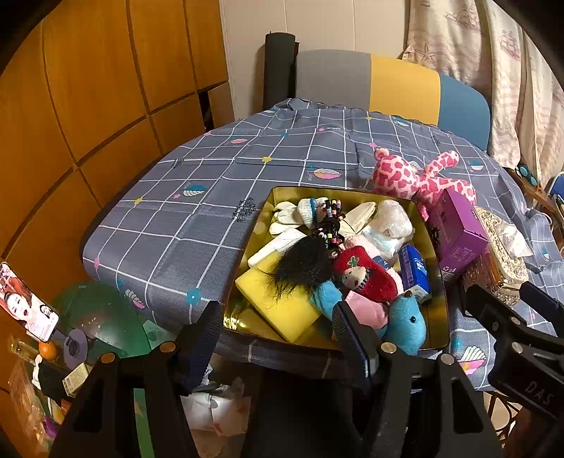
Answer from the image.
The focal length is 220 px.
Please compare the point at 355,344 and the point at 315,234 and say which is nearer to the camera.
the point at 355,344
The grey checked cloth located at 197,211 vs the gold tin tray located at 262,224, which is nearer the lens?
the gold tin tray
How far from the camera would you say the point at 206,152 is?
25.0 in
closest to cam between the pink spotted plush located at 395,177 and the blue plush located at 405,321?
the blue plush
What's the distance to the floor located at 235,369 from the camera position?
20.2 in
So how far away from us is the point at 215,235 in this picture?
15.2 in
is the point at 255,244 behind the black hair tuft located at 303,265 depth-wise
(yes/no)
yes
What's the distance to the yellow sponge located at 279,303 from the camera position?
9.4 in
